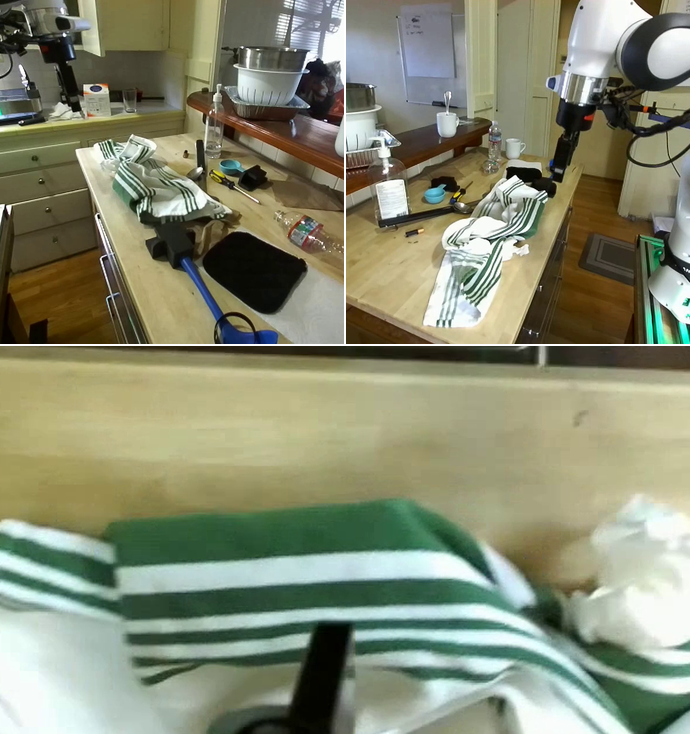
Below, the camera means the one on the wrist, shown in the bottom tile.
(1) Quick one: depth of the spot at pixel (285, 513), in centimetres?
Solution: 38.8 cm.
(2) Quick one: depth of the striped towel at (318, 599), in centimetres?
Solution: 36.7 cm.
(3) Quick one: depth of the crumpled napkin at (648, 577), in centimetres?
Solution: 36.1 cm.
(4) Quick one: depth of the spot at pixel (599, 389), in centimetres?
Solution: 36.5 cm.
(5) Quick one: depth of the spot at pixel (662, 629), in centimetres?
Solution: 36.3 cm.
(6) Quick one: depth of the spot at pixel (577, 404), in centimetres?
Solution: 36.9 cm.
